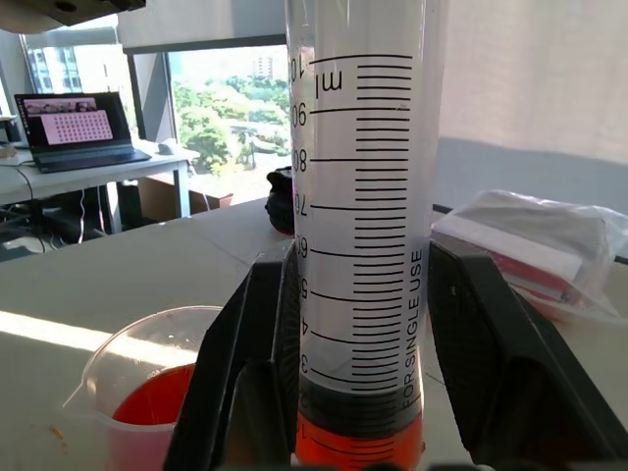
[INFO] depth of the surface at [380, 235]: 8.3 cm
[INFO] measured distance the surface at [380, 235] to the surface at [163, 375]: 22.0 cm
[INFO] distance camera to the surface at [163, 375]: 25.0 cm
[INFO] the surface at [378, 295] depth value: 8.6 cm
